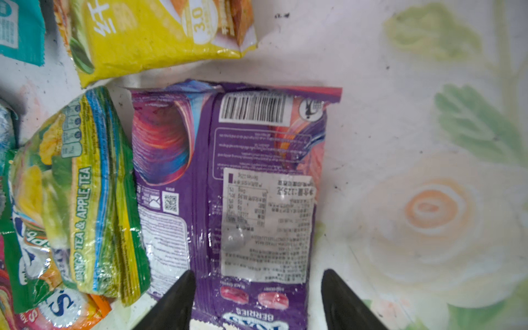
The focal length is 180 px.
[request] How far away along the pointing direction is the purple snack packet seen at (228, 143) from the gripper fingertips? Tell me briefly.
[reply] Something like 2.4cm.
[request] How far away along the pointing direction is the yellow packet seen at (121, 38) from the gripper fingertips? Tell me briefly.
[reply] Something like 6.0cm.
[request] From the wrist camera, does the yellow packet seen at (121, 38) show up left or right of the gripper? Answer in a sentence.
[reply] That's left.
[request] sideways + vertical offset from gripper axis to the purple snack packet seen at (228, 143)
Tell me briefly.
[reply] 1.6cm to the left and 5.9cm up, roughly.
[request] In its own camera frame, must the tool tip rise or drop to point straight at the yellow packet seen at (121, 38)? Tell me briefly.
[reply] Looks like up.
